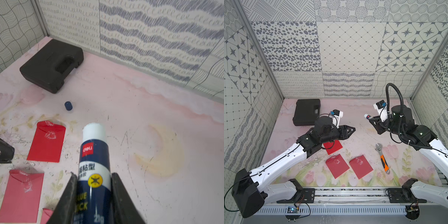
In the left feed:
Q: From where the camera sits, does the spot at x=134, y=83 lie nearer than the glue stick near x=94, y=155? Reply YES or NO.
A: NO
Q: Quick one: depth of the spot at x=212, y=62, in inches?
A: 18.3 inches
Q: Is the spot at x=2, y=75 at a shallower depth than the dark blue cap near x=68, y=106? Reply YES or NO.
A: NO
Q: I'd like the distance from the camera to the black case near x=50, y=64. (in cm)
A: 48.8 centimeters
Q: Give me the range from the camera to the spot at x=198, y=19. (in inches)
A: 15.6 inches
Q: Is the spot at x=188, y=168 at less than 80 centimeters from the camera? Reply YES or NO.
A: YES
